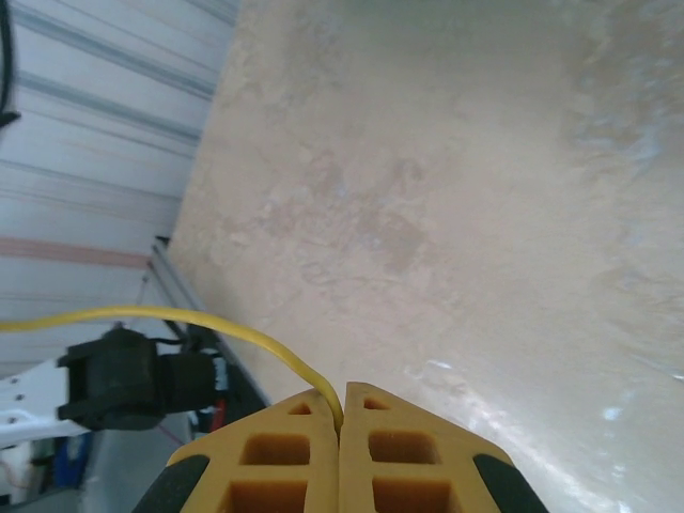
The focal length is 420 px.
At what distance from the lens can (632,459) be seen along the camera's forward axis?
19.6 centimetres

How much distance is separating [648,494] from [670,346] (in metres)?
0.07

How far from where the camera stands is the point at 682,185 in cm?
19.5

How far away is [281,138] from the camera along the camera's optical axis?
452 mm

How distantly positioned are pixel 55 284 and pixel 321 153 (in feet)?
1.66

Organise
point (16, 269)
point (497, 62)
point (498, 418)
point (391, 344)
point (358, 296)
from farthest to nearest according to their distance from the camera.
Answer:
point (16, 269) → point (358, 296) → point (391, 344) → point (497, 62) → point (498, 418)

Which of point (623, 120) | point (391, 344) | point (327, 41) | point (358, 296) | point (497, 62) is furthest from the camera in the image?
point (327, 41)

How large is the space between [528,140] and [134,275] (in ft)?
2.15

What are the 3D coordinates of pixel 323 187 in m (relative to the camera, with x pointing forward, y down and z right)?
(0.390, -0.061, -0.015)

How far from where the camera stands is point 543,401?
0.23 meters

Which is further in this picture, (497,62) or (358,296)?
(358,296)

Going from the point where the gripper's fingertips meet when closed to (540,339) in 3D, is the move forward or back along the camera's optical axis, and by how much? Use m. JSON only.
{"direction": "forward", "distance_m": 0.139}

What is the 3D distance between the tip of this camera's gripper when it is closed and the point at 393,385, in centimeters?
22.2

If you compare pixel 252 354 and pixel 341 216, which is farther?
pixel 252 354

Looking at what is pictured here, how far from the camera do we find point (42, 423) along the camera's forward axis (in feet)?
1.16

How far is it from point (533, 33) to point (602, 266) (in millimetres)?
149

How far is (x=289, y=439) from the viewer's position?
0.07m

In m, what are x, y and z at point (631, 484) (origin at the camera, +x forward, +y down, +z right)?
(0.196, 0.108, 0.137)

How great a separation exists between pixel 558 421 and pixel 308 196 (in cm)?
27.6

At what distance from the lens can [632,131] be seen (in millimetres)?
212

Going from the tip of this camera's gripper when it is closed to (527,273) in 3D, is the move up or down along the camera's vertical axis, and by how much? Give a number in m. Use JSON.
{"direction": "up", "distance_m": 0.023}

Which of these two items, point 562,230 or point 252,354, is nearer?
point 562,230

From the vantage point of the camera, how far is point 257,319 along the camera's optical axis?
0.45 m

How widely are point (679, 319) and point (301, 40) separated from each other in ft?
1.35

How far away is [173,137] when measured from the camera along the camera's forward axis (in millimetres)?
650

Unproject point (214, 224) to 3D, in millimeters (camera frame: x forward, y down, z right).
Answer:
(546, -38, -163)

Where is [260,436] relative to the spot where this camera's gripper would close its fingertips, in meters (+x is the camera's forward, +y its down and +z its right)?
(-0.022, -0.003, -0.014)
